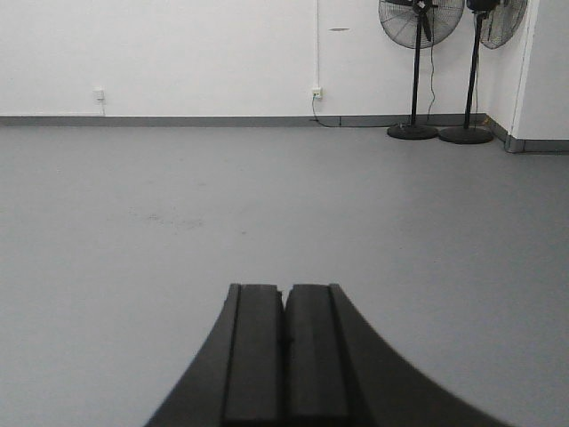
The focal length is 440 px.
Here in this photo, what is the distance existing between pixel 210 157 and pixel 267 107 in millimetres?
990

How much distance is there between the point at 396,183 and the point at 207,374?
2639mm

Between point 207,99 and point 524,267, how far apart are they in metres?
3.083

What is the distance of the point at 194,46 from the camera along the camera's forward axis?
390.8cm

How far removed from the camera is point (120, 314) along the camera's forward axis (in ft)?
5.312

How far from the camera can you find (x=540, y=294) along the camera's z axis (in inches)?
63.45

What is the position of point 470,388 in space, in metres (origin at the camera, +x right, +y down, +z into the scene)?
(0.525, 0.530, 1.242)

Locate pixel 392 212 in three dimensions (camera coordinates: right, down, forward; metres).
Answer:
(0.569, 0.068, 2.294)

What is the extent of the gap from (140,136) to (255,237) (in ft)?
7.399

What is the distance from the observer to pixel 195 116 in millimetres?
4160

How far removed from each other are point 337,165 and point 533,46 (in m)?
1.411

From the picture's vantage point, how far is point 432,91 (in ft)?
11.983

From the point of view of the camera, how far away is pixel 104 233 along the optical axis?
7.314 feet

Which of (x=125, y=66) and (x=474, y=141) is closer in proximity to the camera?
(x=474, y=141)

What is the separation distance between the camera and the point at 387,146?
332.8cm

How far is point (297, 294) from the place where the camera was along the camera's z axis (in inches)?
5.65

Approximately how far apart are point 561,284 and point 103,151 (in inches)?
125.81

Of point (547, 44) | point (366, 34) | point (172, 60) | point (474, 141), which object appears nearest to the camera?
point (547, 44)

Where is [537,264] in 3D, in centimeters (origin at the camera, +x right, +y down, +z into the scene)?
(102.3, 26.4, 178.6)

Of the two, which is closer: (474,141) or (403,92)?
(474,141)

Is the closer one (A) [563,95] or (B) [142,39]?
(A) [563,95]

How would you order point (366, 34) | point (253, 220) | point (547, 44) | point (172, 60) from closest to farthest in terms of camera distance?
point (253, 220)
point (547, 44)
point (366, 34)
point (172, 60)

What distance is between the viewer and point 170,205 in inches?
99.14
